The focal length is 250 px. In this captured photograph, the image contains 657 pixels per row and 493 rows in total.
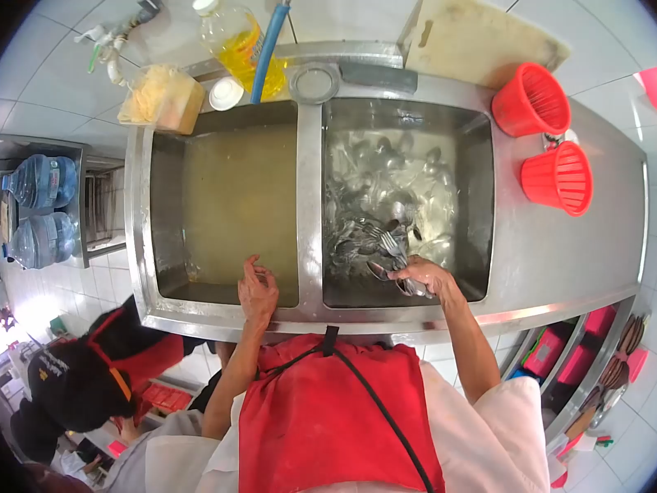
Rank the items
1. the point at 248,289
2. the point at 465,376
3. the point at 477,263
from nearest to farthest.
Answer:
the point at 465,376 < the point at 248,289 < the point at 477,263

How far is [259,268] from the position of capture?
22.10 inches

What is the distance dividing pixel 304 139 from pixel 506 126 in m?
0.464

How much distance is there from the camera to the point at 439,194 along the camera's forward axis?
0.670 metres

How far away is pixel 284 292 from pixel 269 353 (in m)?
0.207

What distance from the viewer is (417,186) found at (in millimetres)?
685

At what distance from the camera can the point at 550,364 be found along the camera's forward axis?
3.452 feet

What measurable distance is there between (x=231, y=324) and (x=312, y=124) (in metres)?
0.481

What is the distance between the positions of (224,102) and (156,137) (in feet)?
0.746

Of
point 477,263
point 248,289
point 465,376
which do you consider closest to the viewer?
point 465,376

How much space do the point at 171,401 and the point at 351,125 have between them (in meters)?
1.867

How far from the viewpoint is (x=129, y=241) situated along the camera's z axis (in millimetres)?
515

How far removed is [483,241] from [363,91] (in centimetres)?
45.4

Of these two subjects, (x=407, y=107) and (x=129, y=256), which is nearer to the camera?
(x=129, y=256)

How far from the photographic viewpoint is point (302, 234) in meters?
0.517

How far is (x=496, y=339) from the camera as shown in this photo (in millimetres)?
1410

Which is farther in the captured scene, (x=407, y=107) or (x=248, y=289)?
(x=407, y=107)

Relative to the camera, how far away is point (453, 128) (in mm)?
616

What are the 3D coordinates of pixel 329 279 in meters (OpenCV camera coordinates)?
(0.003, 0.088, 0.661)

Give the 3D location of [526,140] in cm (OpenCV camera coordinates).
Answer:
(50.0, -27.1, 45.1)

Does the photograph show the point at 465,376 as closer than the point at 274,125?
Yes

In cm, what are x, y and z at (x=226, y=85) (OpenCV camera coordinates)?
(-23.0, -35.6, 44.2)

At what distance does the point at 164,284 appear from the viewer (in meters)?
0.578
